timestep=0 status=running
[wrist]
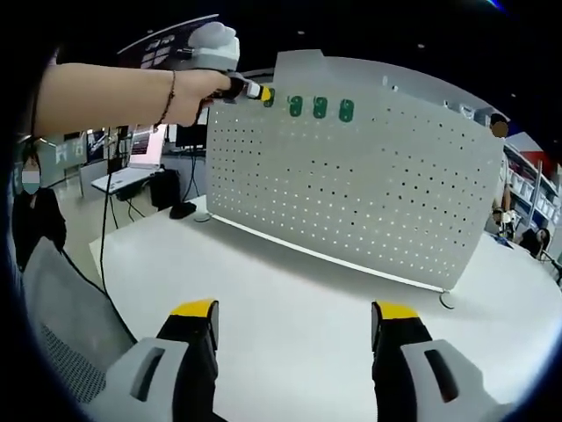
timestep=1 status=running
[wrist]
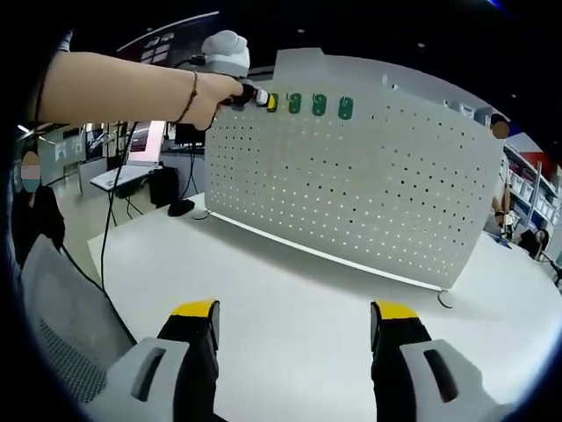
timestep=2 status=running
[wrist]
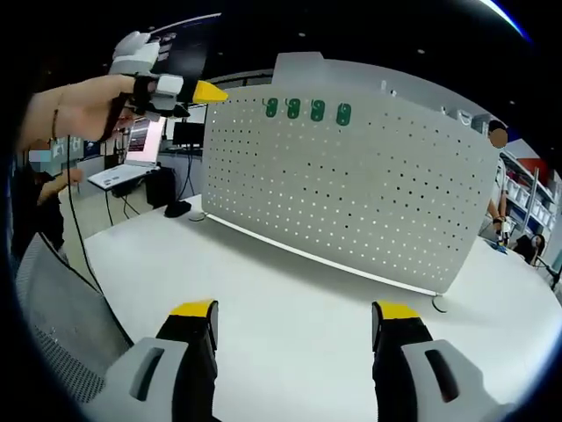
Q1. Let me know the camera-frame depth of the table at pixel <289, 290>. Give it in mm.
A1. approximately 318 mm

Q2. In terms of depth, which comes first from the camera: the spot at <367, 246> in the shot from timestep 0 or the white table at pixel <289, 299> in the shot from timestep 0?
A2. the white table at pixel <289, 299> in the shot from timestep 0

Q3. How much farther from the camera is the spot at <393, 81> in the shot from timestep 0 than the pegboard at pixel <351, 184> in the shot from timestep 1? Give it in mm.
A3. 1585 mm

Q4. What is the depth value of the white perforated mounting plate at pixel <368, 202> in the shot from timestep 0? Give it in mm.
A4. approximately 332 mm

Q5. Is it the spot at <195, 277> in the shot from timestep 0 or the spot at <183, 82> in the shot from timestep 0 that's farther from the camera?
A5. the spot at <195, 277> in the shot from timestep 0

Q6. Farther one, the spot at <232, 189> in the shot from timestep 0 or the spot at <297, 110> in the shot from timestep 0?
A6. the spot at <232, 189> in the shot from timestep 0

